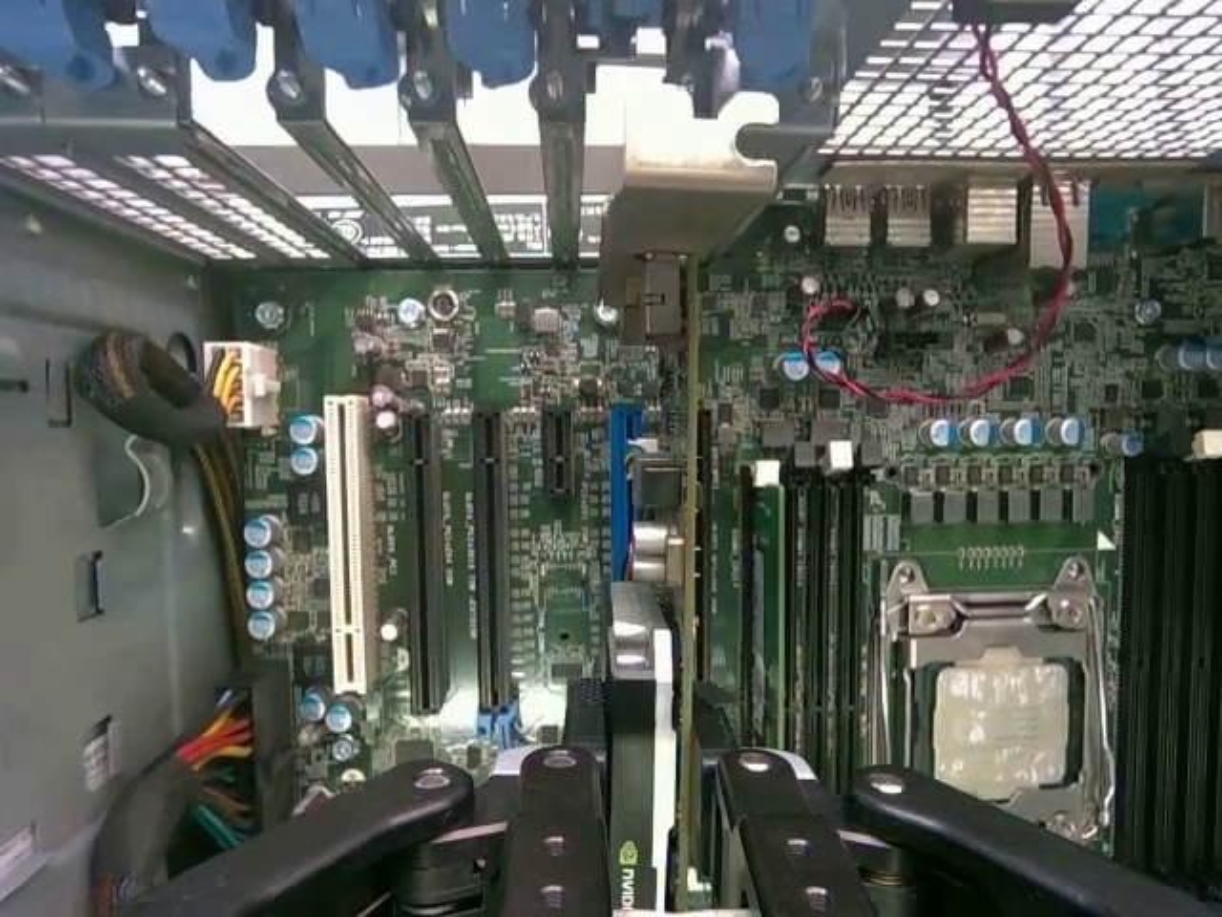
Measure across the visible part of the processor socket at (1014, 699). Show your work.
Real size ≈ 7.4 cm
Opposite edges: (879, 703), (1104, 698)
Size in the image = √((1104 - 879)² + (703 - 698)²) = 225 px
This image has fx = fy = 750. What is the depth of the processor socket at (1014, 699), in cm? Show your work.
Distance from the camera = focal length · real size / size in the image = 750 · 7.4 / 225 = 24.7 cm
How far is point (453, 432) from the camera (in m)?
0.23
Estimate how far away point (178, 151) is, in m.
0.12
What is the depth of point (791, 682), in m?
0.23
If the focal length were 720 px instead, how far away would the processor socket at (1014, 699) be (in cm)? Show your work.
Distance from the camera = focal length · real size / size in the image = 720 · 7.4 / 225 = 23.7 cm
